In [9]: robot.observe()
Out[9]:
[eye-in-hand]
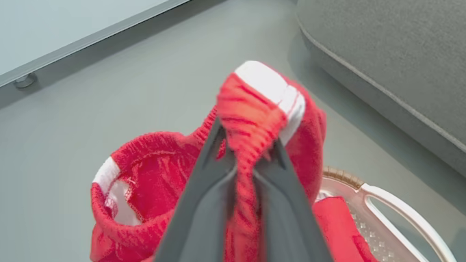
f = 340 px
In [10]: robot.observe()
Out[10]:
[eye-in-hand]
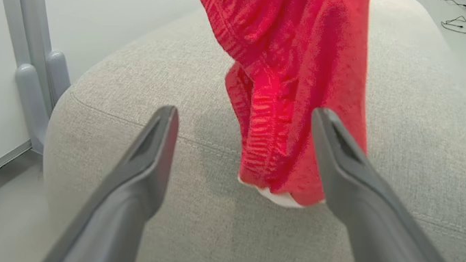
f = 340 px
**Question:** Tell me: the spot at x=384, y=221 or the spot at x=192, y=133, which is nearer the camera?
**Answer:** The spot at x=384, y=221

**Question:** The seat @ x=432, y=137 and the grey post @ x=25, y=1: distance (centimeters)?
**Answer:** 63.4 centimeters

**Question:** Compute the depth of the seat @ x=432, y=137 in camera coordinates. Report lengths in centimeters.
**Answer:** 33.3 centimeters

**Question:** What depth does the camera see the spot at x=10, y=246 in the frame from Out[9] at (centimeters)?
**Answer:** 44.6 centimeters

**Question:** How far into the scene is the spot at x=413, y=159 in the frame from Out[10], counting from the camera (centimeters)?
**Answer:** 31.1 centimeters

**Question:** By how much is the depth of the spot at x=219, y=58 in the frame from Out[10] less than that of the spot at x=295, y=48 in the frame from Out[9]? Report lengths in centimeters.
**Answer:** 22.5 centimeters

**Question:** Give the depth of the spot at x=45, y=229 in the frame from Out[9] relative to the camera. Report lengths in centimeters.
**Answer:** 45.9 centimeters

